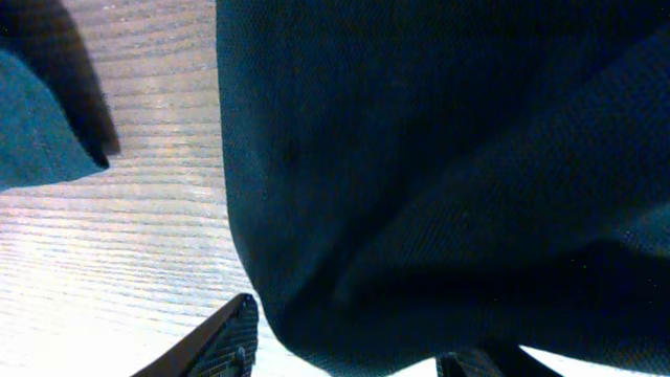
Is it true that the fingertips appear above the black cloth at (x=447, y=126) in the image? no
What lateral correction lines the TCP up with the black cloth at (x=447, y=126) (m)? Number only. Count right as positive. +0.025
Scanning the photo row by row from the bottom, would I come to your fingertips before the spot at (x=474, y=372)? no
